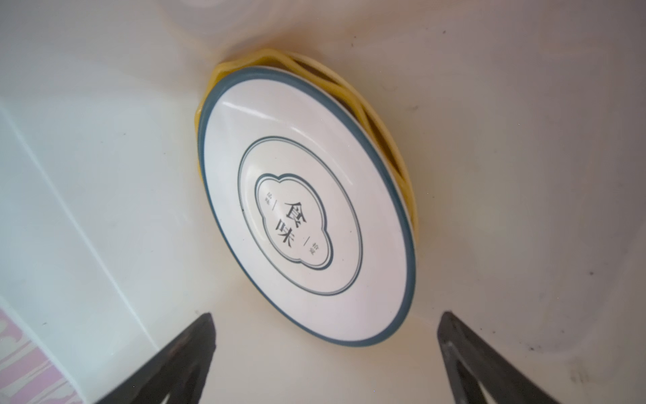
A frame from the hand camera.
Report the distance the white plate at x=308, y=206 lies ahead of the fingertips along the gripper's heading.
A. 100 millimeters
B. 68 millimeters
B
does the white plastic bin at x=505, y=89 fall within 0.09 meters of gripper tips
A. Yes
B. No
B
